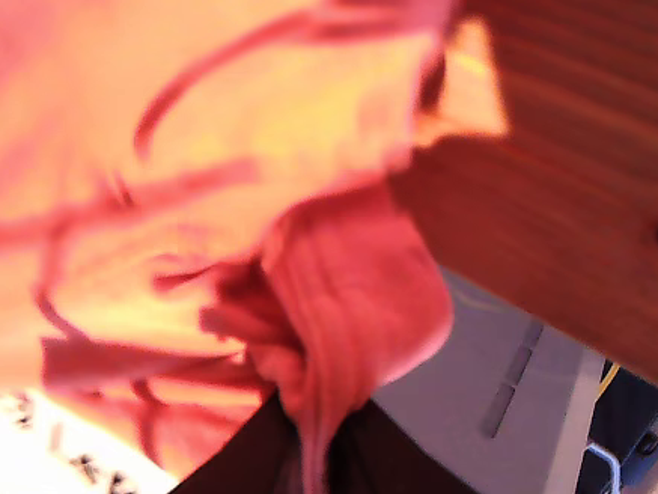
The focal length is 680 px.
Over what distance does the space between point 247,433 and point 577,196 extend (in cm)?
10.1

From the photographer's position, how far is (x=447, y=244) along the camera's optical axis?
7.19 inches

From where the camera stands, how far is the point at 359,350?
0.392 feet

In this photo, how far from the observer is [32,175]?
0.671 ft

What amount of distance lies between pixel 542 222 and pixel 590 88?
0.03 metres

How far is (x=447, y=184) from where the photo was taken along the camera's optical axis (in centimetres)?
17.7

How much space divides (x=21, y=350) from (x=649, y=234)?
17.1cm

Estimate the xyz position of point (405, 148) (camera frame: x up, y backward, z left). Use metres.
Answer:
(0.026, -0.178, -0.020)

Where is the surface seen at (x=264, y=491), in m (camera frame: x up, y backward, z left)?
(-0.030, -0.085, 0.008)

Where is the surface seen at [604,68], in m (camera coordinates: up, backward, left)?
(0.039, -0.151, -0.060)

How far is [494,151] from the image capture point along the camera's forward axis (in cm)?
16.8

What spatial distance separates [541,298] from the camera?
0.17 meters

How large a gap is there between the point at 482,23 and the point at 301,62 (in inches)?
1.79

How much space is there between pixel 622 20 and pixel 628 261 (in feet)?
0.18

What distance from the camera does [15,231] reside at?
0.669ft

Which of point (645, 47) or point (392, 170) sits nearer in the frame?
point (645, 47)

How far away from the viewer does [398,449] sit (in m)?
0.10

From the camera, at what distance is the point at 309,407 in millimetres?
111
